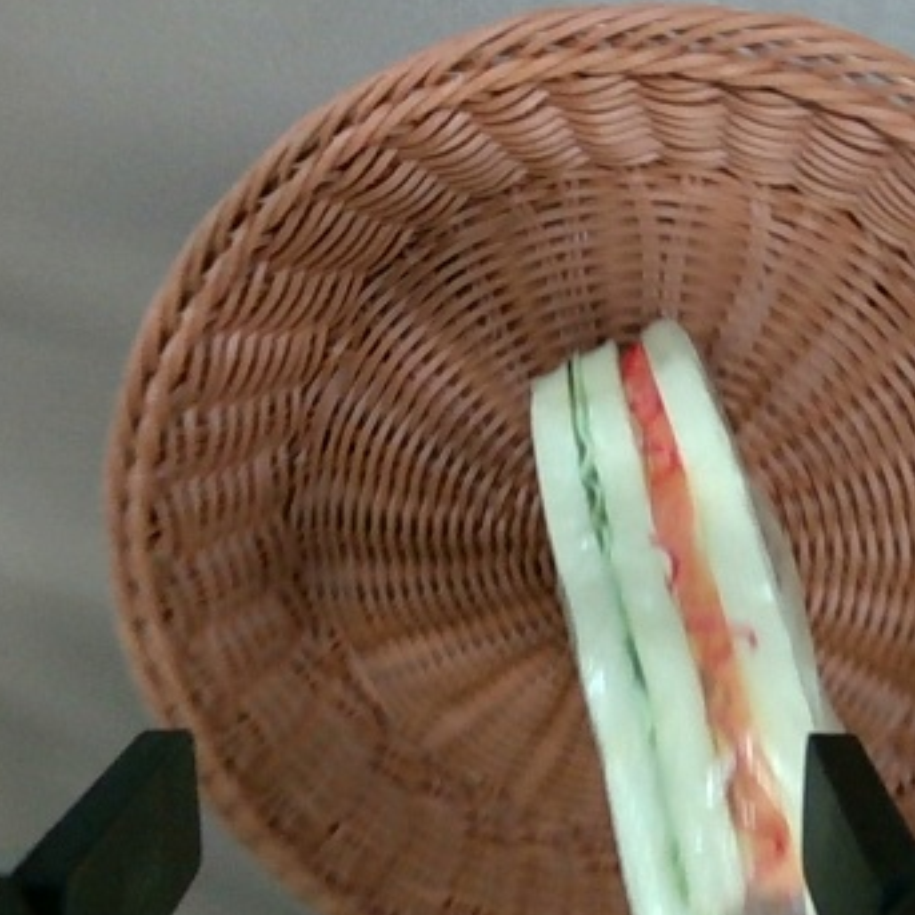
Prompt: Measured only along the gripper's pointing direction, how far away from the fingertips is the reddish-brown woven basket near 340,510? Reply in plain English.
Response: Approx. 15.9 centimetres.

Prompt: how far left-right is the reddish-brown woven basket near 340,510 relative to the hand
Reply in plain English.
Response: Roughly 6.3 centimetres left for the reddish-brown woven basket near 340,510.

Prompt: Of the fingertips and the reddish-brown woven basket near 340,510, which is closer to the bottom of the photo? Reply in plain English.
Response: The fingertips are nearer the bottom of the photo than the reddish-brown woven basket near 340,510.

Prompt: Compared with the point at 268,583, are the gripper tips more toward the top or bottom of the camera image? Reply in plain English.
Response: The gripper tips are nearer the bottom of the camera image than the point at 268,583.

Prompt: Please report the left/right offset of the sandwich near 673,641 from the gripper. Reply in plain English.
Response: Around 3.3 centimetres right.

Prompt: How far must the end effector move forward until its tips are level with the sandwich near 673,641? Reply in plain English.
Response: The sandwich near 673,641 is 7.3 centimetres ahead.

